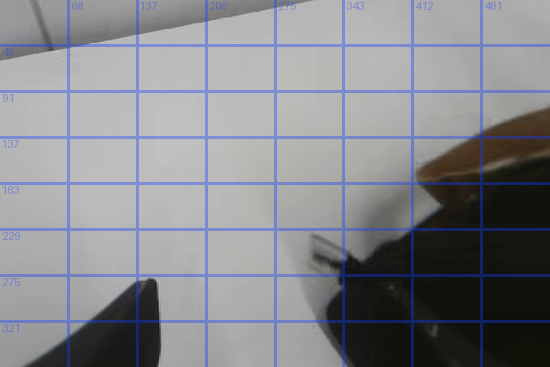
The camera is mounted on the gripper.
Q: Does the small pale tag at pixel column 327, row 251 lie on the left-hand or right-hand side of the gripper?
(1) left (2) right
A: 2
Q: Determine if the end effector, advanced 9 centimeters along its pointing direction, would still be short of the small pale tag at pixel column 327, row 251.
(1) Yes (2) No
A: 1
